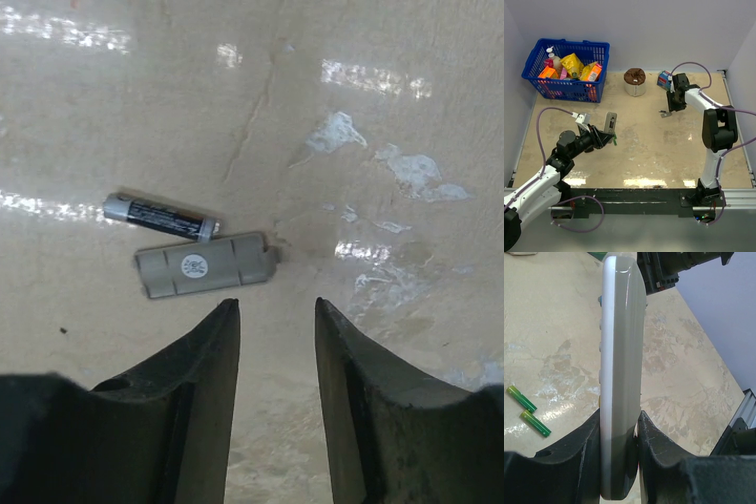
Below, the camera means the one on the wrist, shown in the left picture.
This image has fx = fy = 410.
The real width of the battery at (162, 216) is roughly 1 cm.
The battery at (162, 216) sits 16 cm from the camera.
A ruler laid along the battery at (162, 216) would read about 5 cm.
